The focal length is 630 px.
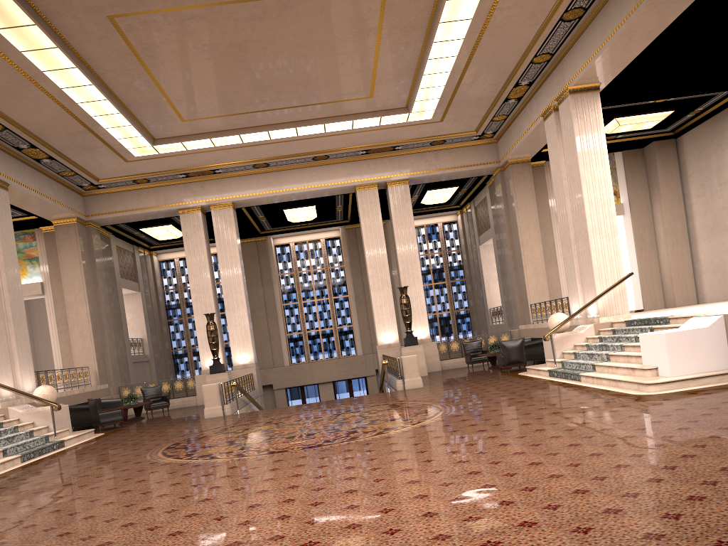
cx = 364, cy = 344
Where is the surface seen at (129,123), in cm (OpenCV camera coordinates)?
(-566, -535, 1513)

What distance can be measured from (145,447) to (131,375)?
12.3m

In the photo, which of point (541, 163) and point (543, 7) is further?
point (541, 163)

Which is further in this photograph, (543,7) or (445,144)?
(445,144)

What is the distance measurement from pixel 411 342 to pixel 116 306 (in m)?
10.5

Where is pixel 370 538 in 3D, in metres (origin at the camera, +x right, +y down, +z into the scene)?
(0.05, 1.31, 4.25)

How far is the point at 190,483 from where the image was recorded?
7104mm

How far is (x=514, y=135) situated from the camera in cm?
1862

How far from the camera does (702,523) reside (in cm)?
366

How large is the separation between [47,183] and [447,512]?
17.0 metres

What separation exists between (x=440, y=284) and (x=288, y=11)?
17.6 meters

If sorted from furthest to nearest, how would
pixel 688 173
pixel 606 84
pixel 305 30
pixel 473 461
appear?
pixel 688 173, pixel 606 84, pixel 305 30, pixel 473 461

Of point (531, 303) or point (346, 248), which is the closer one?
point (531, 303)

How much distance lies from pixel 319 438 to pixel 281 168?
13.2 m

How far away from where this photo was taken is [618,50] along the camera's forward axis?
12477mm

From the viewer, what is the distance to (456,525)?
4.28 m

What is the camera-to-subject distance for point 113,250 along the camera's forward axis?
2240 cm

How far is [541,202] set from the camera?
20.7 m

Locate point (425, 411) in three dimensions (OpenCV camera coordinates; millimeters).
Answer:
(1037, 1131, 10561)

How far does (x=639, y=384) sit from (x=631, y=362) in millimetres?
1535

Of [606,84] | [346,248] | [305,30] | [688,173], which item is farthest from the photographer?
[346,248]

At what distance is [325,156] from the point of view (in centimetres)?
1967

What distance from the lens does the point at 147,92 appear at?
45.5 feet
